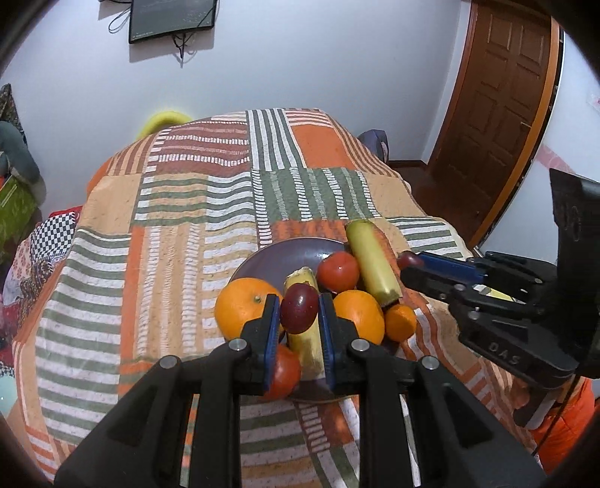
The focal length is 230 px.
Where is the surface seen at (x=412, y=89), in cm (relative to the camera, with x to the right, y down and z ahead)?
(84.3, -115.6, 130.8)

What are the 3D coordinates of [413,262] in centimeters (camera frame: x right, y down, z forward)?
(8.4, 1.5, 15.6)

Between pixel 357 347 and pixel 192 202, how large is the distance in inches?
12.52

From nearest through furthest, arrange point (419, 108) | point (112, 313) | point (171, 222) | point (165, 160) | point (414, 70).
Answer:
point (112, 313)
point (171, 222)
point (165, 160)
point (414, 70)
point (419, 108)

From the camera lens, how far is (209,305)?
9.08 inches

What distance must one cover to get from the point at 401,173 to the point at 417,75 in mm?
873

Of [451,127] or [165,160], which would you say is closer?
[165,160]

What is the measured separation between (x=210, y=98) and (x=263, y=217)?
977 millimetres

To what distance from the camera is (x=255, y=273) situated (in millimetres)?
252

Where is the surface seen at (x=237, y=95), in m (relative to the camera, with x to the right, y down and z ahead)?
(-0.320, -0.745, 0.966)

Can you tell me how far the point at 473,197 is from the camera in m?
1.530

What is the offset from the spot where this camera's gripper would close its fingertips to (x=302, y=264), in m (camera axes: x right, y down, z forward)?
(0.003, -0.009, 0.141)

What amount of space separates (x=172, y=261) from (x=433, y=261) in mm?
284

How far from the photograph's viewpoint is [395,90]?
1.276m

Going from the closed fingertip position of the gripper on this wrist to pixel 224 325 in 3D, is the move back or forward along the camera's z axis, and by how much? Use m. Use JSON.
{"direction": "forward", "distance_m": 0.046}

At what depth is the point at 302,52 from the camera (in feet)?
2.973

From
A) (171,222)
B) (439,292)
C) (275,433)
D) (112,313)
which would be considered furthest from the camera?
(171,222)

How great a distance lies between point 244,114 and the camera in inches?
19.37

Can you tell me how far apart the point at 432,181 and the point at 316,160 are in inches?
74.68

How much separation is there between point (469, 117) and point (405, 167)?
80.9 centimetres

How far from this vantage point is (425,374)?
6.0 cm

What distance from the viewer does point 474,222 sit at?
5.025ft

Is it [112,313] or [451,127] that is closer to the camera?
[112,313]

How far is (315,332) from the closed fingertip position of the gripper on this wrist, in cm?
7.9

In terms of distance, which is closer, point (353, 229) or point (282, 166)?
point (353, 229)

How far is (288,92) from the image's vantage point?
1067 mm

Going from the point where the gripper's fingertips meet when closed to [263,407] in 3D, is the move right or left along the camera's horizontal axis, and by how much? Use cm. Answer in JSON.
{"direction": "left", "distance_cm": 3.3}
